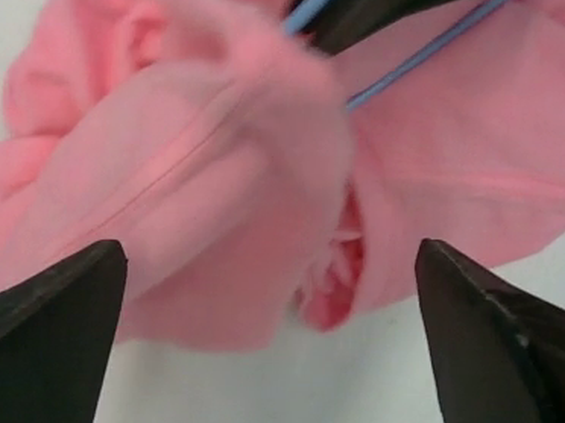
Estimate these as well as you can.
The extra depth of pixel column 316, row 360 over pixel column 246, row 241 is 0.104 m.
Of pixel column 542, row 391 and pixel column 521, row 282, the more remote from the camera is pixel column 521, row 282.
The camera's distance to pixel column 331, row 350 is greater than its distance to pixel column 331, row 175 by 0.137 m.
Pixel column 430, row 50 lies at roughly 0.239 m from the camera.
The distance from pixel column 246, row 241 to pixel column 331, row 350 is 0.125 m.
